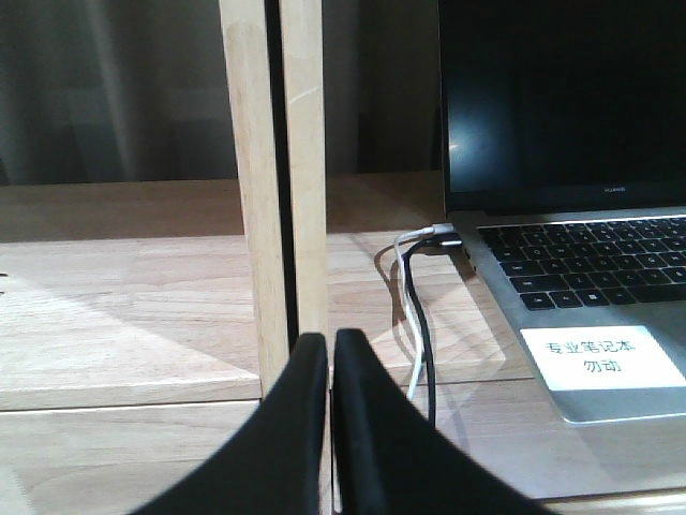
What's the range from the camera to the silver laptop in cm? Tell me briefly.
The silver laptop sits about 46.7cm away.
